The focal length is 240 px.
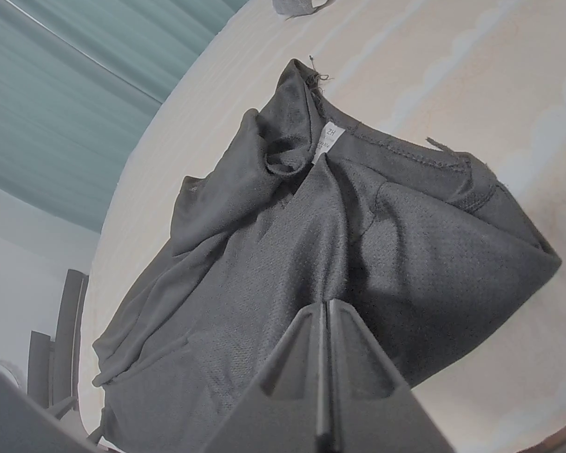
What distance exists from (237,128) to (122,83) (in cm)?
166.1

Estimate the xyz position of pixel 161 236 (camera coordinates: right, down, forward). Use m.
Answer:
(-0.176, 0.018, 0.341)

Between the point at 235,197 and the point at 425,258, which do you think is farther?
the point at 235,197

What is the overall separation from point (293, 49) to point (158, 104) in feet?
5.41

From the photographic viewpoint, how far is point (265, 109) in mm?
191

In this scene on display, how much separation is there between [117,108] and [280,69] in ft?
5.80

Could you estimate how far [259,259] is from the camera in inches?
5.55

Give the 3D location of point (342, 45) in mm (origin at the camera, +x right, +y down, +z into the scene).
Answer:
(51, -166, 179)

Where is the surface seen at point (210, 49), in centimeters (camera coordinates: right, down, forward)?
(-31.7, -68.6, 80.1)

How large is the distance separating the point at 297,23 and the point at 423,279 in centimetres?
36.7

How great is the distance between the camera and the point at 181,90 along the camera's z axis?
0.81 metres

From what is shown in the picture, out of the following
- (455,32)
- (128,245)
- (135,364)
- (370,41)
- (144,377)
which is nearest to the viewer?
(455,32)

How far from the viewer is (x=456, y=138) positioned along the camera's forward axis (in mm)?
91

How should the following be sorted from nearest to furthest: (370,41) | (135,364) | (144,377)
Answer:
(370,41), (144,377), (135,364)

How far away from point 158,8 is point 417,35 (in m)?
1.65

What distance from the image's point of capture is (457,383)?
0.07 meters

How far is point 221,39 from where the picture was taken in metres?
0.73

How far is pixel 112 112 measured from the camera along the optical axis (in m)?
1.43

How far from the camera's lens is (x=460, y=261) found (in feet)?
0.23

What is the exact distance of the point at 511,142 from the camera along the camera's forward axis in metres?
0.07

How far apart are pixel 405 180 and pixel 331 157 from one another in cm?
5.1

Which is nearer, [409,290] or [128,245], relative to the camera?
[409,290]
